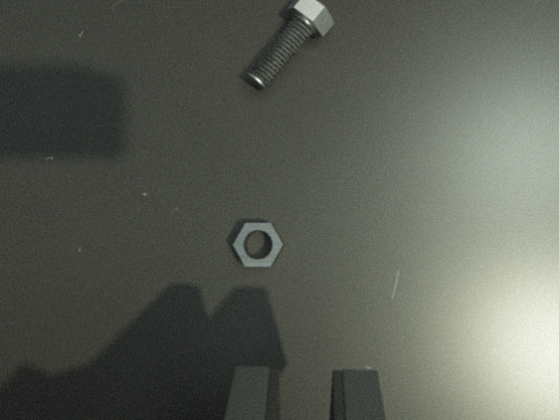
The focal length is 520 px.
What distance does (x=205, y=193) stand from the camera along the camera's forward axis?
163mm

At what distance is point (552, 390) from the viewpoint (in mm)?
147

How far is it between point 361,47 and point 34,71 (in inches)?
4.22

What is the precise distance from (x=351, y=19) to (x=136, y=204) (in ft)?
0.29

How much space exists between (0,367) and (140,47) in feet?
0.36

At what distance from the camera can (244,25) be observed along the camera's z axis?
16.5 cm

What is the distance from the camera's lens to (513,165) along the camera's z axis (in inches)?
6.01

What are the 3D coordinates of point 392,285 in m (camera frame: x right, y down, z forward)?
(0.034, 0.022, 0.154)

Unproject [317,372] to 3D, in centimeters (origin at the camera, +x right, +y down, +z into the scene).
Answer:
(1.1, 4.8, 15.5)

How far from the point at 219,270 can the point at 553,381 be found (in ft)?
0.34

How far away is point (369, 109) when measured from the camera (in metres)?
0.16

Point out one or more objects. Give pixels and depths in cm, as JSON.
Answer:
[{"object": "nut", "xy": [245, 252], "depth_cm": 15.3}, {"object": "bolt", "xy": [291, 38], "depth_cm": 15.4}]

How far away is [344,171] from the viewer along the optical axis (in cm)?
15.8

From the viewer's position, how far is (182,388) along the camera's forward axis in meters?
0.16

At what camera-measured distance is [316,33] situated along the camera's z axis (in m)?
0.16
